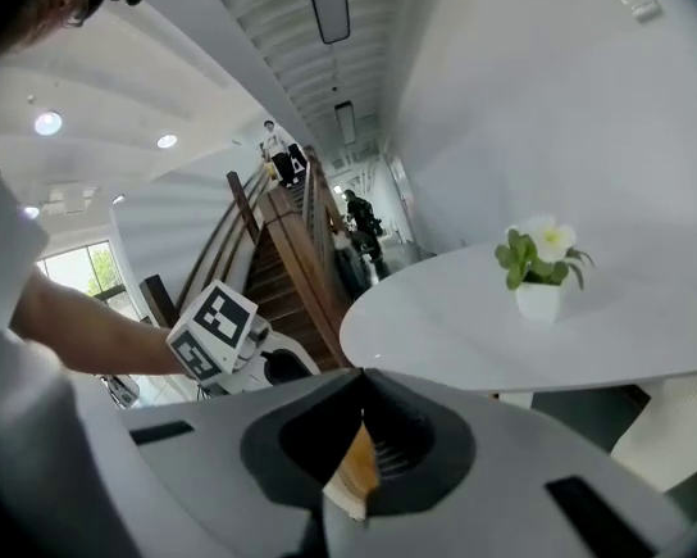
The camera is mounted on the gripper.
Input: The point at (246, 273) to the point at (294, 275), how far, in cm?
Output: approx. 185.4 centimeters
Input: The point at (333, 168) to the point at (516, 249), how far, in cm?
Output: approx. 475.5 centimeters
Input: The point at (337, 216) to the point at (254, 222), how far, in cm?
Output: approx. 142.1 centimeters
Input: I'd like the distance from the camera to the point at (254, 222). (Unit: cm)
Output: approx. 303.4 centimeters
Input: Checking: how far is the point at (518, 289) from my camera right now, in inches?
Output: approx. 8.3 inches
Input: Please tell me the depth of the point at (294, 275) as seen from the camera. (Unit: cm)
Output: approx. 105.8 centimeters
